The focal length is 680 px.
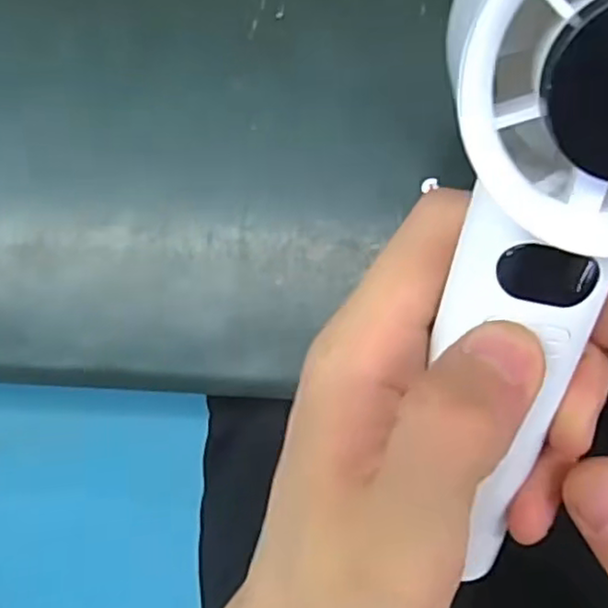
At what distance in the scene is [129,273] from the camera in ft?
0.755

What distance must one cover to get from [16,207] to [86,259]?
2.9cm

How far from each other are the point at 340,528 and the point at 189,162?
136mm

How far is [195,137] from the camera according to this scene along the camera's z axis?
0.228 metres

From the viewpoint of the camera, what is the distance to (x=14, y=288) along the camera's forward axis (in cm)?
23.5

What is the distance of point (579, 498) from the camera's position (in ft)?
0.506

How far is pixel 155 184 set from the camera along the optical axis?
230 millimetres

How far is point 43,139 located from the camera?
0.766 feet

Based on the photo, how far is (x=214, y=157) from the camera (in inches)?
8.93

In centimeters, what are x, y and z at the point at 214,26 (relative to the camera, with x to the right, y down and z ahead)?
(-2.8, -9.3, 22.7)

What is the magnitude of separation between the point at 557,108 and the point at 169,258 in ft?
0.493

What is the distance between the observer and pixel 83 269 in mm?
233

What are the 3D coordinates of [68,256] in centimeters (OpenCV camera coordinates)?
(-7.4, -1.7, 23.4)

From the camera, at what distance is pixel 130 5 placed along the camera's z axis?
232 mm

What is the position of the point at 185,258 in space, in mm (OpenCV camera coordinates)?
(-36, -16, 227)

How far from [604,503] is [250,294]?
122 millimetres

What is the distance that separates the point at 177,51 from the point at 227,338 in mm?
97

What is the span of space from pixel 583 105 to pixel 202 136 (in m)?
0.148
